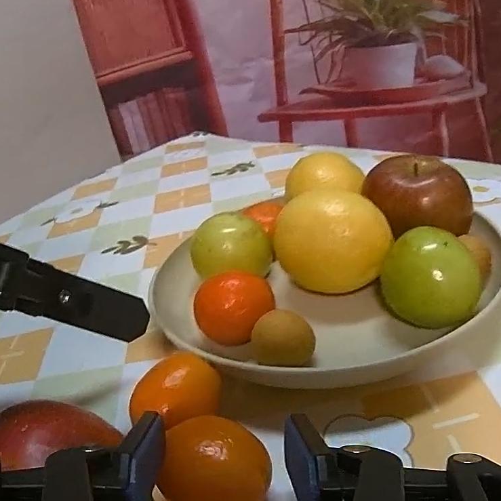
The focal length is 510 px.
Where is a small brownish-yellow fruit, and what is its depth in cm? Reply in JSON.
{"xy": [283, 340], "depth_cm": 21.7}
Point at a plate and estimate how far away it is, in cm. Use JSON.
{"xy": [362, 346], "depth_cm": 22.9}
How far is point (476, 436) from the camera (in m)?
0.174
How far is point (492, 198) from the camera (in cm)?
34.4
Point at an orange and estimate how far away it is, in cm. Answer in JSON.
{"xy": [215, 472], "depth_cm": 13.9}
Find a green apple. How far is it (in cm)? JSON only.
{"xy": [430, 278], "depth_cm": 21.0}
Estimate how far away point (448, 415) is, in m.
0.187
